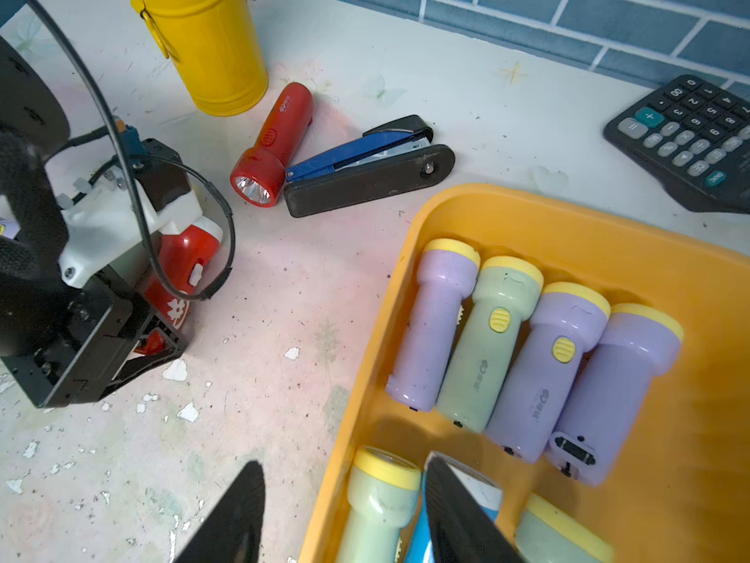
(1) what in-plane offset gets the end effector aligned with the shallow yellow plastic tray at (686, 501) in the wrist cam view
Solution: The end effector points straight at the shallow yellow plastic tray at (686, 501) after shifting 241 millimeters to the right and 130 millimeters down.
(2) From the wrist cam's point of view, where is the red flashlight at (258, 172) relative to the gripper's aim, horizontally and vertically?
Solution: The alignment correction needed for the red flashlight at (258, 172) in the gripper's own frame is 72 millimeters to the left and 50 millimeters up.
(3) How far ahead along the tool axis is the red flashlight at (258, 172) from the TCP?
Solution: For the fingertips to be even with the red flashlight at (258, 172), the arm must advance 237 millimeters.
